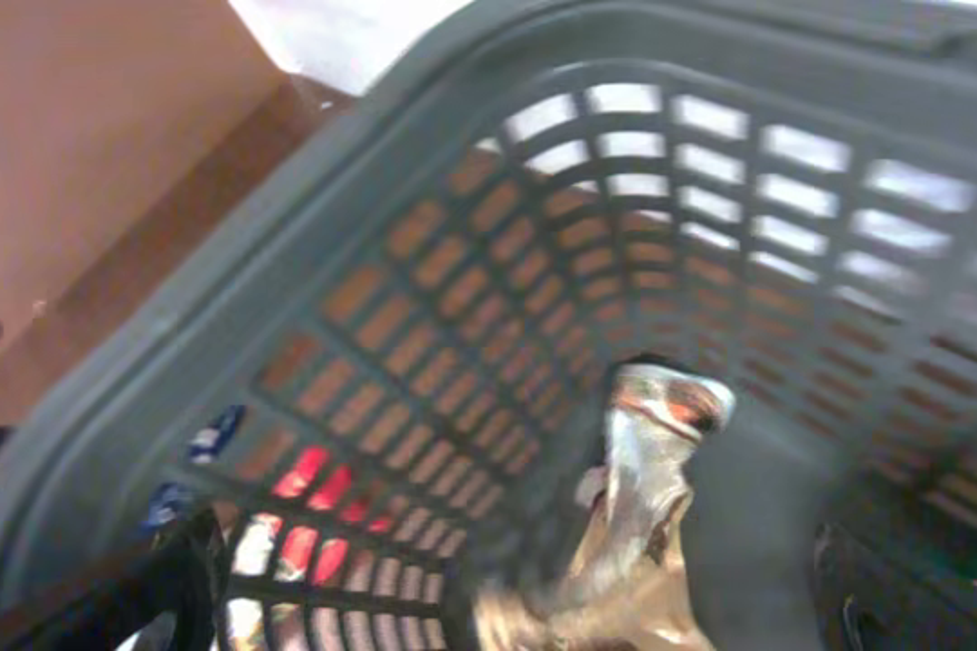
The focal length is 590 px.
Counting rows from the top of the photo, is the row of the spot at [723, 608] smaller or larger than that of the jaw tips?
Larger

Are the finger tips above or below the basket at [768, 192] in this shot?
Below

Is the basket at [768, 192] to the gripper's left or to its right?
Right

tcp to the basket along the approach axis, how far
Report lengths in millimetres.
~145 mm

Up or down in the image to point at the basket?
Up

